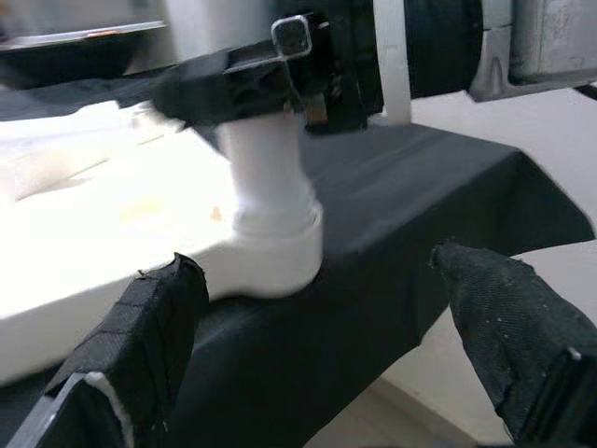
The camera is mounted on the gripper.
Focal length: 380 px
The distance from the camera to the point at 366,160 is 38.4 cm.
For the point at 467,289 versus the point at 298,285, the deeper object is the point at 298,285.
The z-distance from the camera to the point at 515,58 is 11.6 cm.
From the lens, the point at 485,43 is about 11.7 cm away.
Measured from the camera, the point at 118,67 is 86.3 cm away.
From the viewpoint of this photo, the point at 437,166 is 36.1 cm away.
